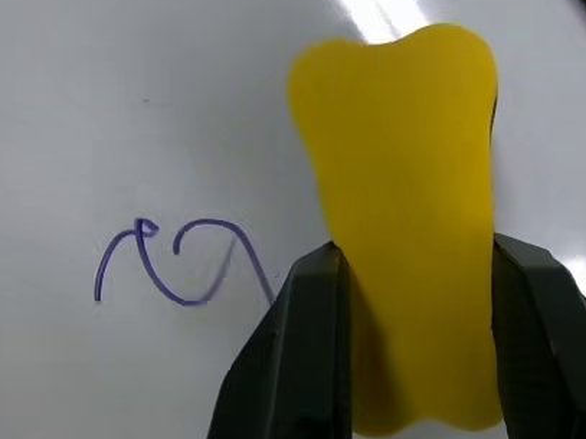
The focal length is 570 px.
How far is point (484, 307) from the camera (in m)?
0.090
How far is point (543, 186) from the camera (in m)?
0.133
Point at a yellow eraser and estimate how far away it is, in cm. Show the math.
Position in the image: (398, 153)
Edges: (389, 42), (413, 424)
Apparent span = √((413 − 389)² + (424 − 42)²) = 383 px
Physical span ≈ 6.2 cm
Depth = focal length × physical span ÷ apparent span = 570 × 6.2 ÷ 383 = 9.2 cm
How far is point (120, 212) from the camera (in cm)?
14.7
